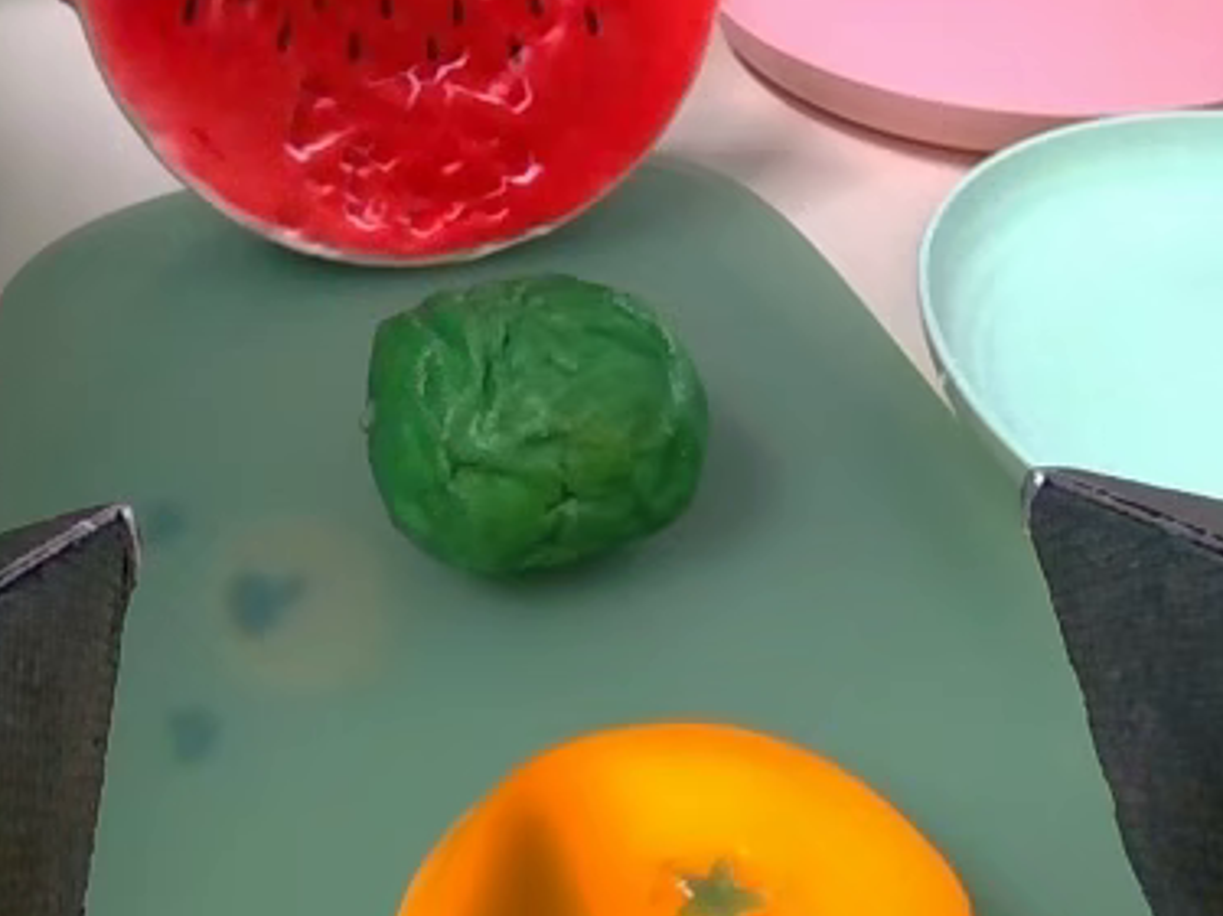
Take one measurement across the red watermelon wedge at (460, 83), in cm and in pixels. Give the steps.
Actual span ≈ 14.0 cm
Edge pixels: (120, 98), (697, 73)
Span in the image = √((697 − 120)² + (98 − 73)²) = 578 px
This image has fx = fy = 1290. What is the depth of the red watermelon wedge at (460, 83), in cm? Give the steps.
Distance from the camera = focal length × actual span / span in the image = 1290 × 14.0 / 578 = 31.2 cm
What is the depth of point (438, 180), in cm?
31.1
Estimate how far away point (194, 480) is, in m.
0.26
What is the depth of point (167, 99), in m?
0.28
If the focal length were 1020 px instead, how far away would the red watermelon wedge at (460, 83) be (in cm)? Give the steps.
Distance from the camera = focal length × actual span / span in the image = 1020 × 14.0 / 578 = 24.7 cm
